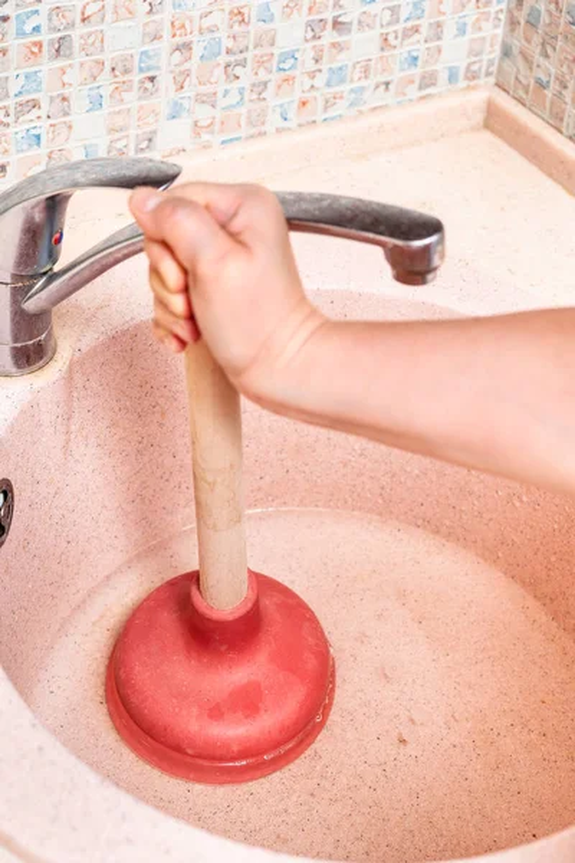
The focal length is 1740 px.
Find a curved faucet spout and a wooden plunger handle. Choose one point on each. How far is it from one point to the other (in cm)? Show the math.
Curved faucet spout: pixel (301, 215), depth ~ 84.9 cm
Wooden plunger handle: pixel (217, 478), depth ~ 93.4 cm
Offset across the image ~ 13.8 cm
Depth offset = 93.4 - 84.9 = 8.5 cm
Straight-line distance = sqrt(offset across the image**2 + depth offset**2) = sqrt(13.8**2 + 8.5**2) = 16.2 cm
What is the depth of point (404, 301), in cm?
116.6
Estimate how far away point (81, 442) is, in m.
1.119
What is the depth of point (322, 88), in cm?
128.1
